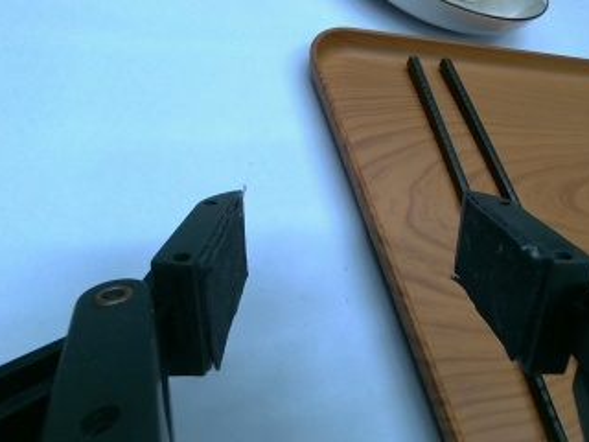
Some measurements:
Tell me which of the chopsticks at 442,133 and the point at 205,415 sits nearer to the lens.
The point at 205,415

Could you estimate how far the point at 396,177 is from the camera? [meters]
0.186 meters

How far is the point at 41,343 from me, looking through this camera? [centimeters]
11.8 centimeters

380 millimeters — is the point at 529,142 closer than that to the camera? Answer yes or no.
Yes

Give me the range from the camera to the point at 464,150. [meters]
0.208 meters

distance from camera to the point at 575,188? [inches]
8.5 inches

